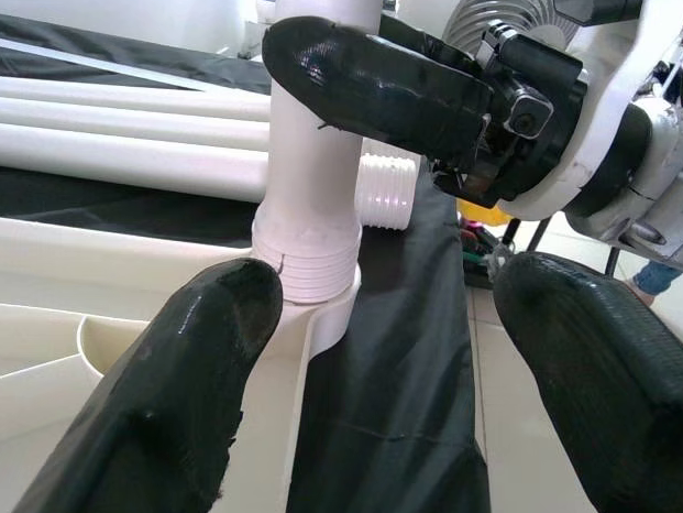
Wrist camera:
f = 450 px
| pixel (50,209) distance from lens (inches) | 11.6 |
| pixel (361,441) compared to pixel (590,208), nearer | pixel (590,208) |
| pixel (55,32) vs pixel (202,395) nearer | pixel (202,395) |
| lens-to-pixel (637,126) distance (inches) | 5.9 |
